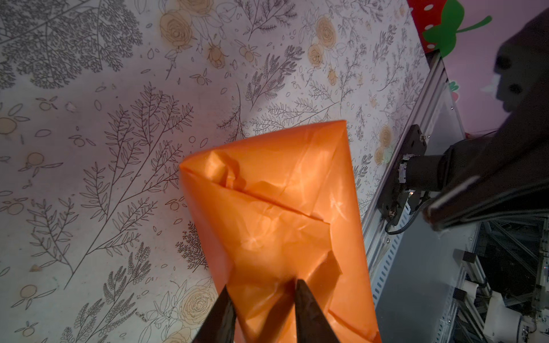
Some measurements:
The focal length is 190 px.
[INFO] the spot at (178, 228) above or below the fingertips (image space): Above.
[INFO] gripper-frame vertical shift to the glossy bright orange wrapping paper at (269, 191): Up 4.9 cm.
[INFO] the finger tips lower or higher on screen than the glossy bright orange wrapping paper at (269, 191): Lower.
